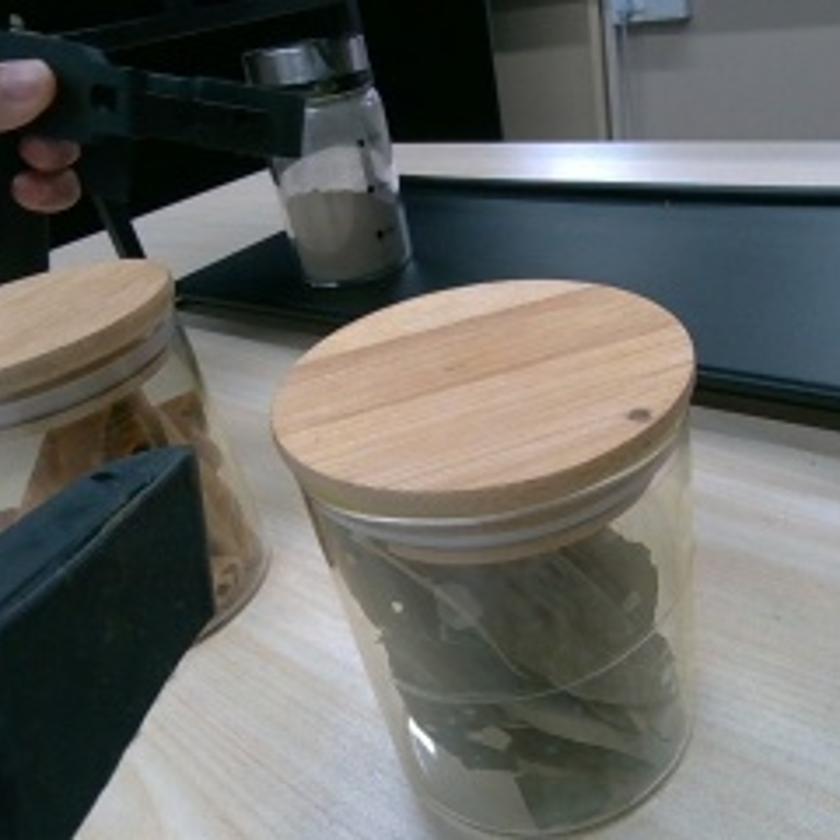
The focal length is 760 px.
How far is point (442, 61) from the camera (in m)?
1.39
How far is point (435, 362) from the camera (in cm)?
14.5
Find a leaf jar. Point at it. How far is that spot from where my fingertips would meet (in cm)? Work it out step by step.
Where the fingertips would meet: at (556, 464), depth ≈ 11.2 cm
Leaf jar: at (509, 540), depth ≈ 11.7 cm
Ahead = object depth - fingertip depth = 11.7 - 11.2 = 0.5 cm
Right of the fingertips ≈ -0.7 cm
Down from the fingertips ≈ 1.2 cm
Straight-line distance = sqrt(ahead^2 + right^2 + down^2) = sqrt(0.5^2 + (-0.7)^2 + 1.2^2) = 1.5 cm
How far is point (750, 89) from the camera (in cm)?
166.1
